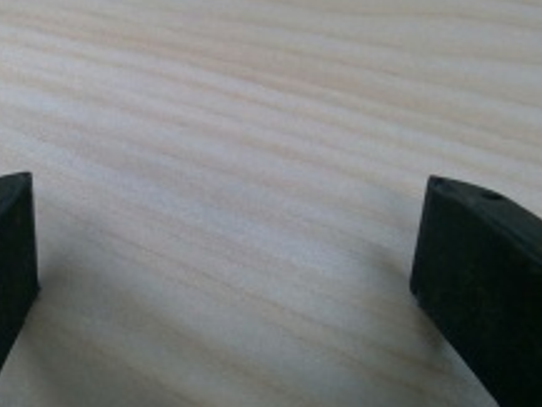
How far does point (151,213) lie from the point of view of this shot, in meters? 0.108 meters
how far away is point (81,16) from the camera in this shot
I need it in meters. 0.129 meters
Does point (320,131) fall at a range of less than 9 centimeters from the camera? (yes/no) no
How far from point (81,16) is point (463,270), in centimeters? 10.4 centimeters
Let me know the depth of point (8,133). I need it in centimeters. 11.1 centimeters
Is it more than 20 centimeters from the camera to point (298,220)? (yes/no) no
